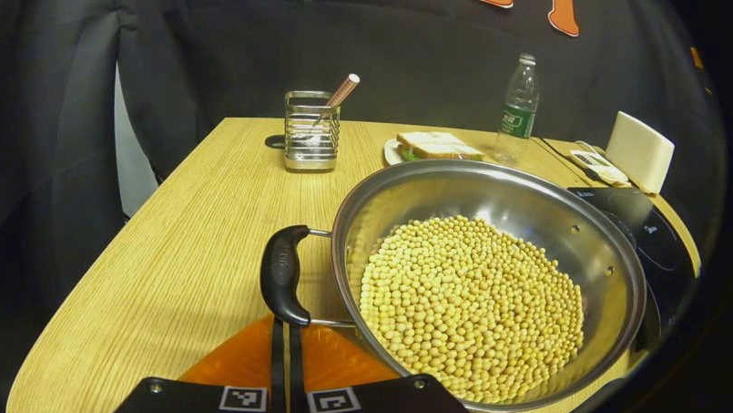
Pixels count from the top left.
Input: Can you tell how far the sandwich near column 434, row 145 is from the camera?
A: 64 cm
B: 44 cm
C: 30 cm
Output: B
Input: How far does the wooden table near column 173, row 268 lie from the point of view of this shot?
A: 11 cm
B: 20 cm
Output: B
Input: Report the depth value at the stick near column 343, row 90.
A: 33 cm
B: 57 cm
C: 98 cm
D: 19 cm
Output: A
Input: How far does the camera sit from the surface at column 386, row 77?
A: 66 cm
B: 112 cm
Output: A
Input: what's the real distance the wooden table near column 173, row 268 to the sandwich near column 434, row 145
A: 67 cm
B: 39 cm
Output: B
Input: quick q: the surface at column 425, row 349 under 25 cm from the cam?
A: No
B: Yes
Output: B
